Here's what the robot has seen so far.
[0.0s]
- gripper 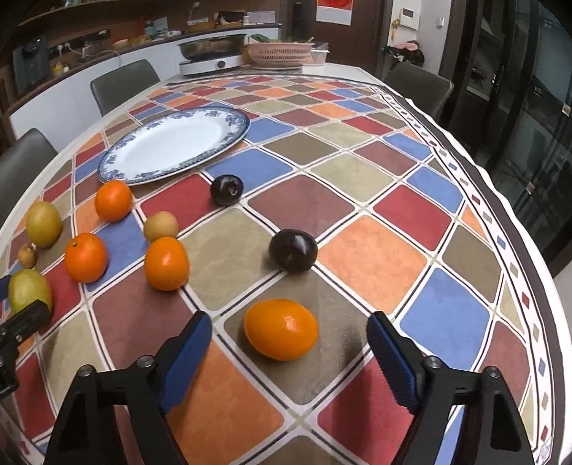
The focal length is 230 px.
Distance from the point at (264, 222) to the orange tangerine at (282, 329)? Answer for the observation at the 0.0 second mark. 95 mm.
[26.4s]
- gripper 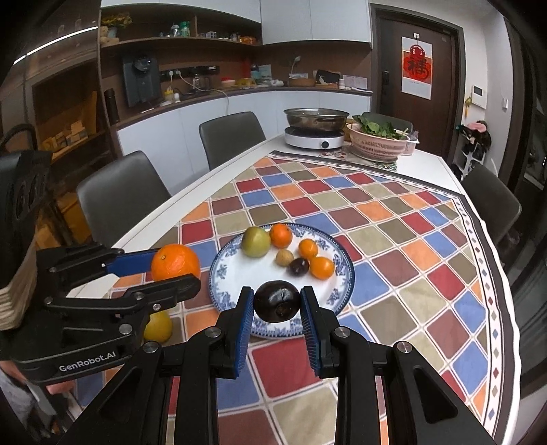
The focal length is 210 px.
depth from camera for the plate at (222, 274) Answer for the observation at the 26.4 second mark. 311 mm.
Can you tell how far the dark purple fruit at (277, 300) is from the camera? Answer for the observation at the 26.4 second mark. 110 mm.
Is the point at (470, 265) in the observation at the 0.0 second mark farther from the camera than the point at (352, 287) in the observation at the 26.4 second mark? No.
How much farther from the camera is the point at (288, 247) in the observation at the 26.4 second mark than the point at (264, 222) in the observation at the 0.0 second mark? 177 mm.
